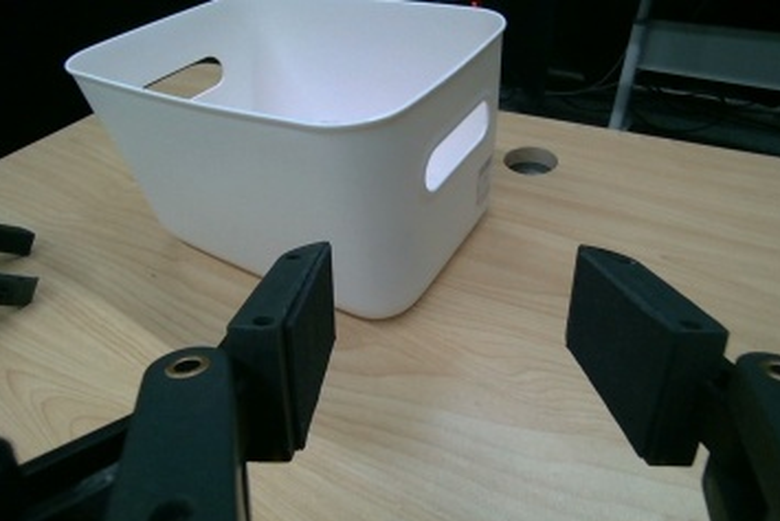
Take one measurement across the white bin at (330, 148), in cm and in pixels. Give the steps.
Actual span ≈ 25.5 cm
Opposite edges: (114, 140), (489, 167)
Apparent span = √((489 − 114)² + (167 − 140)²) = 376 px
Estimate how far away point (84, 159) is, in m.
0.518
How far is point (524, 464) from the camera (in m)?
0.241
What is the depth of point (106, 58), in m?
0.333
